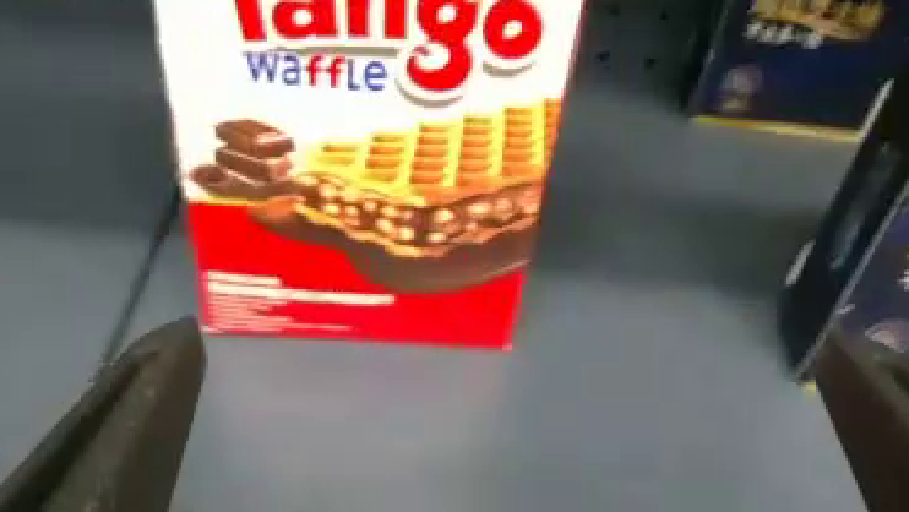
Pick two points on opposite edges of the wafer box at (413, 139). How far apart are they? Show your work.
Actual size ≈ 9.9 cm
Edge pixels: (175, 139), (554, 139)
Size in pixels = 554 - 175 = 379 px
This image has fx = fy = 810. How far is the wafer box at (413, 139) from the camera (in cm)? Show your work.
Depth = focal length × actual size / size in pixels = 810 × 9.9 / 379 = 21.2 cm
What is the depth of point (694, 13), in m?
0.39
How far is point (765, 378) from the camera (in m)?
0.27
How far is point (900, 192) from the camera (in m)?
0.22
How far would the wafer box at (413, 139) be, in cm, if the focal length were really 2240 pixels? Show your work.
Depth = focal length × actual size / size in pixels = 2240 × 9.9 / 379 = 58.5 cm
